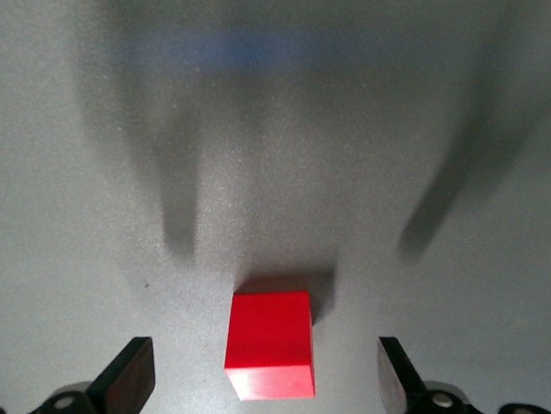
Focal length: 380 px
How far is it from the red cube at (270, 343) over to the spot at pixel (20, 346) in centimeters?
14 centimeters
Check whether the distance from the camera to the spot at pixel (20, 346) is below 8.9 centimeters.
nope
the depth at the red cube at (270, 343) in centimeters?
15 centimeters
